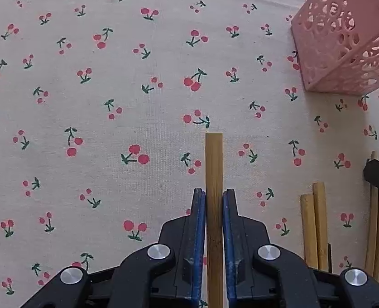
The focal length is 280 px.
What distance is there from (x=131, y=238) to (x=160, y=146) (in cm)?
5.9

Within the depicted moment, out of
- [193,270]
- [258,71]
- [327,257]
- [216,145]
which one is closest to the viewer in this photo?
[193,270]

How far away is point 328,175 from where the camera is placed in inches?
7.42

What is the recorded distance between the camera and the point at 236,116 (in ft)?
0.613

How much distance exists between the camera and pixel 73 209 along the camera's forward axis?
0.158 m

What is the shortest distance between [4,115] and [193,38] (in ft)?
0.488

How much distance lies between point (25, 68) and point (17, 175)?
2.97 inches

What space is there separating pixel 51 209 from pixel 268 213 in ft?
0.453

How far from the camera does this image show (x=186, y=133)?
17.9 cm

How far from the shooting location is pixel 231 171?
0.178 meters

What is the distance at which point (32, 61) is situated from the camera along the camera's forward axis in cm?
17.1

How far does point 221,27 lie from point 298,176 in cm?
12.7

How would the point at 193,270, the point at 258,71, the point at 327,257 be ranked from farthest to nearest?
the point at 258,71
the point at 327,257
the point at 193,270

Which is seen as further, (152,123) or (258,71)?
(258,71)

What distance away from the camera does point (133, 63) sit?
18.3 cm

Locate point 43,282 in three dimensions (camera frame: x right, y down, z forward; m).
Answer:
(-0.092, 0.082, 0.144)

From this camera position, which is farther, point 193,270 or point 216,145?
point 216,145

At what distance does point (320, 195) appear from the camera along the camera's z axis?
0.590 ft

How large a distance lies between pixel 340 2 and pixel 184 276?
178 millimetres

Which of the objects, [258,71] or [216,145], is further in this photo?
[258,71]

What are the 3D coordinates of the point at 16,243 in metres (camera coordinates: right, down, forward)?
(-0.111, 0.059, 0.147)

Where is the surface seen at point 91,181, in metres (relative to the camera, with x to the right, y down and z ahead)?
(-0.060, 0.017, 0.163)

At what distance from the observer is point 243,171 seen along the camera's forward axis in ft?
0.589
